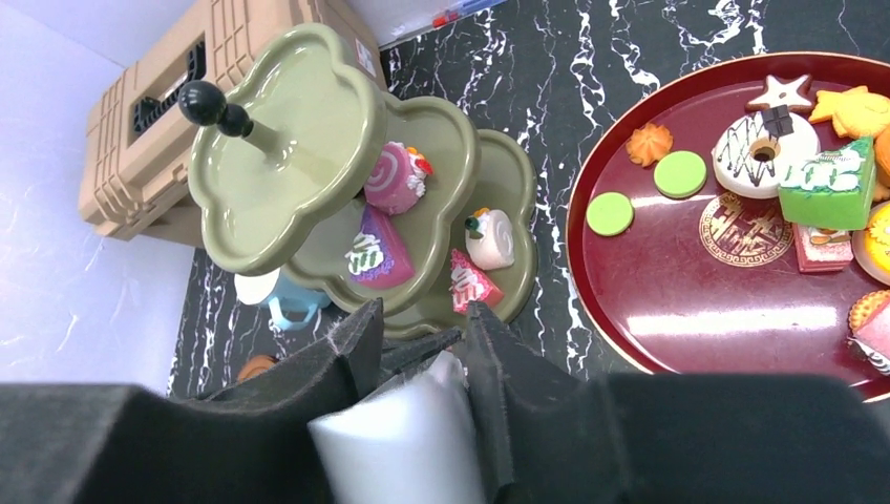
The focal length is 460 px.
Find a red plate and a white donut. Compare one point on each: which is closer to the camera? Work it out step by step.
Red plate: at (702, 305), depth ≈ 39.0 cm
White donut: at (749, 175), depth ≈ 34.0 cm
Comparison: 34.0 < 39.0
Closer to the camera: white donut
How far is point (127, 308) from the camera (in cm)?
77.9
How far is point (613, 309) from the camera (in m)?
0.427
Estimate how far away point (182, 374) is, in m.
0.767
